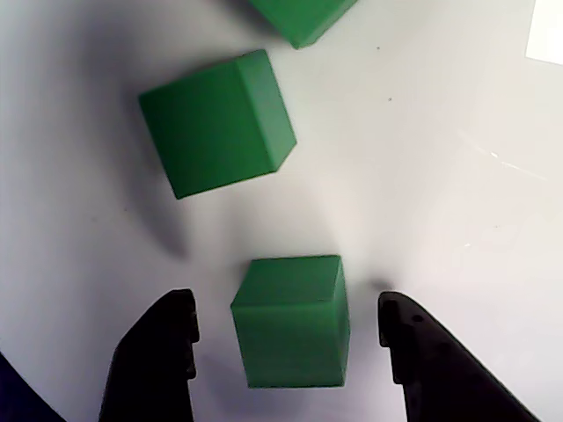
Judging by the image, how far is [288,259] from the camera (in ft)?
0.383

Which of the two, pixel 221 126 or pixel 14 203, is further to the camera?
pixel 14 203

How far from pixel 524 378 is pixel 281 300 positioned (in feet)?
0.253

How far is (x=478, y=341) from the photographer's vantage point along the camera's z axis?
0.118 metres

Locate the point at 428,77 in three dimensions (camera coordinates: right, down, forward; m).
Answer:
(0.024, -0.028, 0.098)

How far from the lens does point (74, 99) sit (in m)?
0.110

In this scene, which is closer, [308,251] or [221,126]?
[221,126]

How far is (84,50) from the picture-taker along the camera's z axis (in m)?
0.106

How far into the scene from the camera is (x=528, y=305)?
0.113 metres

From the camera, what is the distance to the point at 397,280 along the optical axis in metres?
0.115

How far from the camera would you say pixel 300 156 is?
108mm

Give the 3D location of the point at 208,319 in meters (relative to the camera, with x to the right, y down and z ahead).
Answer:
(-0.029, 0.031, 0.127)

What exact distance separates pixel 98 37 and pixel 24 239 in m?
0.071

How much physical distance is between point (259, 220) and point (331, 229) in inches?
0.67

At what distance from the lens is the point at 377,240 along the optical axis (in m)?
0.112

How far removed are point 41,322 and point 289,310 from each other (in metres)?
0.103

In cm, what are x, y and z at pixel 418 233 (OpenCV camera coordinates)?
(2.4, 0.6, 11.0)

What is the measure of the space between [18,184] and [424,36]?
12.3cm

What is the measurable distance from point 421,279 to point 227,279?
4.9 cm

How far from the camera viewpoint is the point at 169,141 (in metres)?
0.086
